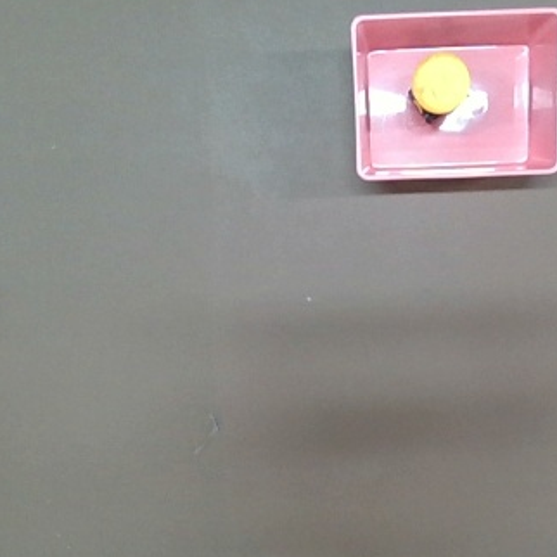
Suppose the robot wants the yellow button at pixel (441,82) to leave its view as fast as possible. Should it rotate the camera left or right?

Left.

If the yellow button at pixel (441,82) gets towed away from the middle of the image, which side goes last, right or left?

Left.

